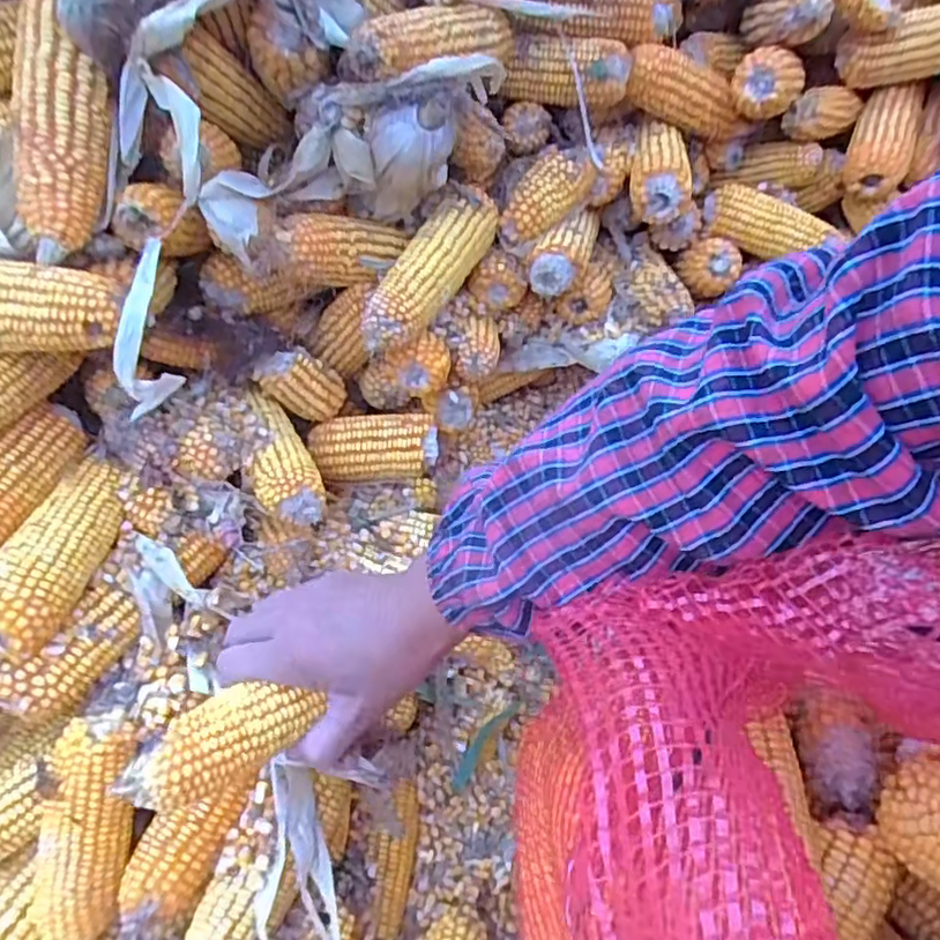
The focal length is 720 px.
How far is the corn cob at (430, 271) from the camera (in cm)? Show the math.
Edge pixels: (487, 195), (368, 353)
Actual span ≈ 15.1 cm
Apparent span = √((487 - 368)² + (353 - 195)²) = 198 px
Distance = focal length · actual span / apparent span = 720 · 15.1 / 198 = 54.9 cm
